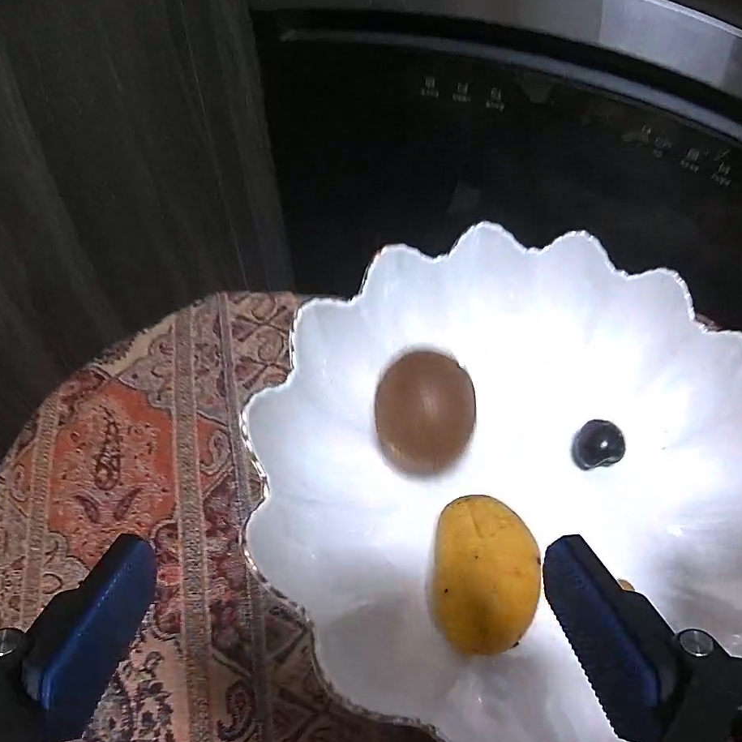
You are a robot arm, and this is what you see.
[request] If one arm comes in from the left edge of the photo and another from the right, which arm is nearer to the white scalloped bowl seen at column 680, row 353, right or left?
[reply] Right.
[request] Would it be wrong to call the dark plum the smaller one compared with the brown kiwi?
[reply] No.
[request] Is the dark plum less likely than the brown kiwi to fit entirely within the robot hand?
[reply] No.
[request] To crop the brown kiwi out of this picture while leaving the dark plum in, which edge, right or left, should the crop come from?
[reply] Left.
